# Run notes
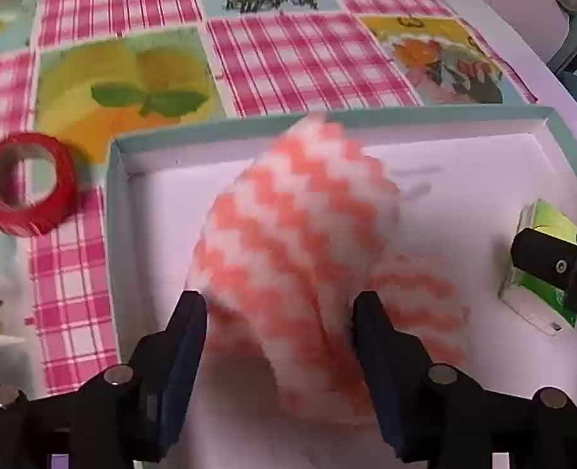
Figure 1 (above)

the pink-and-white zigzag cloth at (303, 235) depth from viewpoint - 5.0 inches
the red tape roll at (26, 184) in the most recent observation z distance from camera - 6.6 inches
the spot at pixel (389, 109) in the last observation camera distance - 7.5 inches
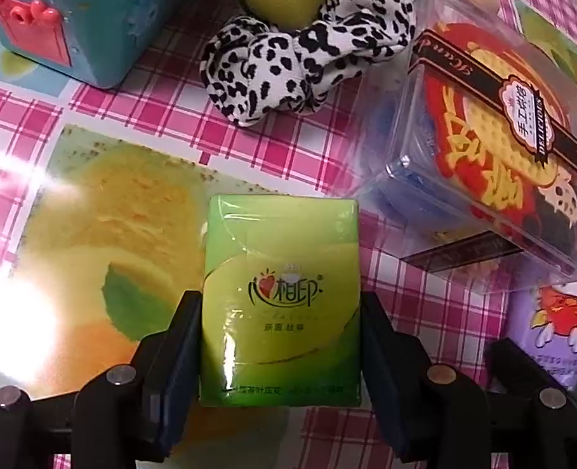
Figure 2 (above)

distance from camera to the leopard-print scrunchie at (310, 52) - 4.4 inches
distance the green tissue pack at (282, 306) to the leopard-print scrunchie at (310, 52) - 3.1 inches
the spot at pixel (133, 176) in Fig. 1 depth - 6.9 inches
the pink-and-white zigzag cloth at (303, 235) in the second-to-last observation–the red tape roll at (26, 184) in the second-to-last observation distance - 5.8 inches
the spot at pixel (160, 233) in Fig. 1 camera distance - 6.7 inches
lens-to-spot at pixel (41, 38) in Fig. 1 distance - 8.2 inches
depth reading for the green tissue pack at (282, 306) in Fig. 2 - 4.2 inches
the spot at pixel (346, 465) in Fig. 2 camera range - 5.2 inches
